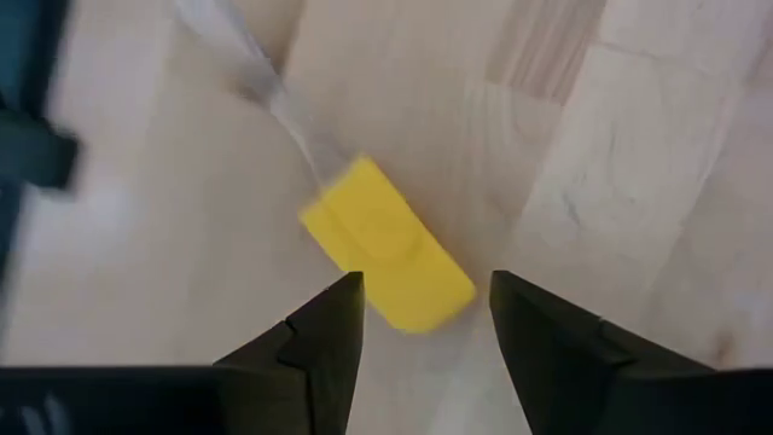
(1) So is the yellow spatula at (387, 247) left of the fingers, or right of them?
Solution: Left.
